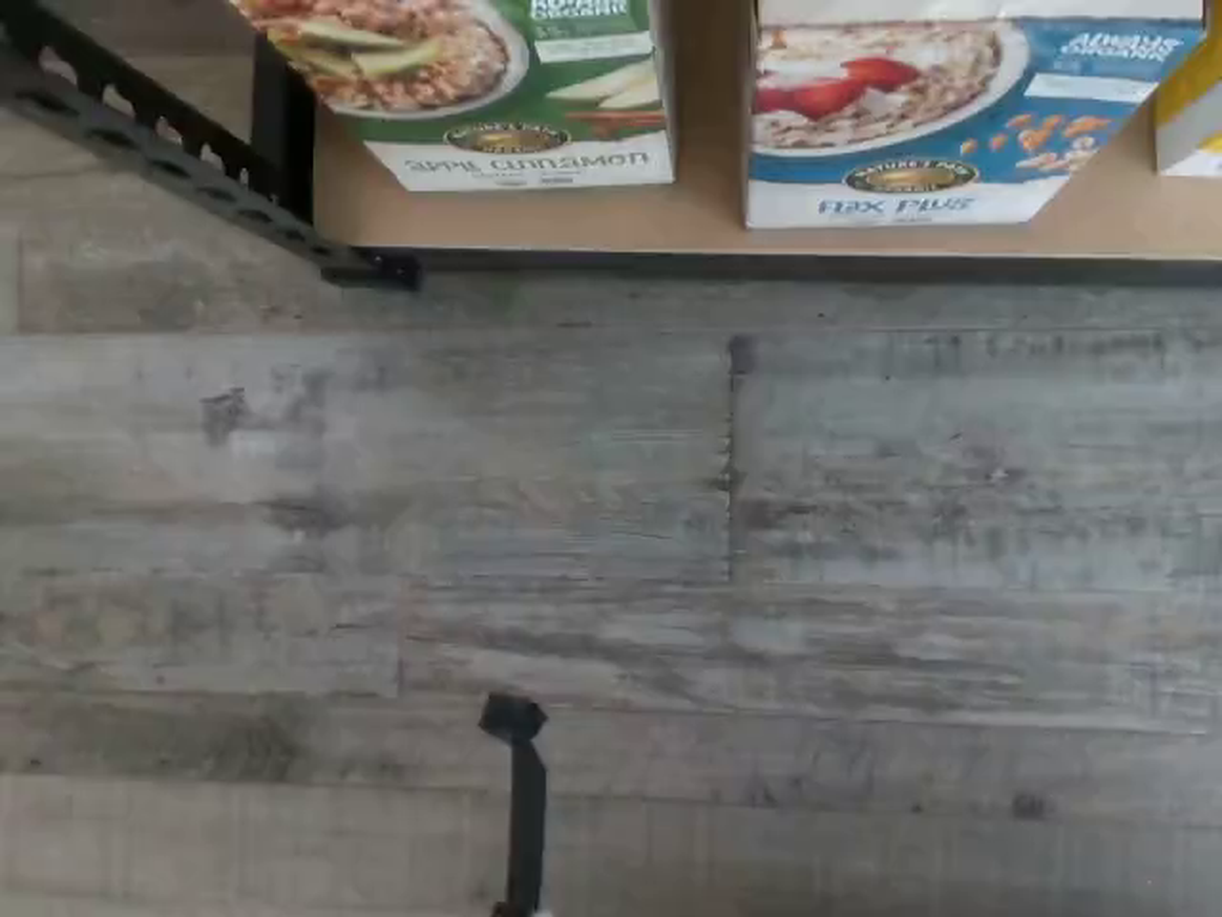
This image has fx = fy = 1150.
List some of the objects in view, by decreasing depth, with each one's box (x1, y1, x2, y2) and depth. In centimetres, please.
- green oatmeal box: [233, 0, 676, 191], 41.1 cm
- blue oatmeal box: [747, 0, 1205, 227], 38.6 cm
- black metal shelf: [0, 0, 420, 288], 30.9 cm

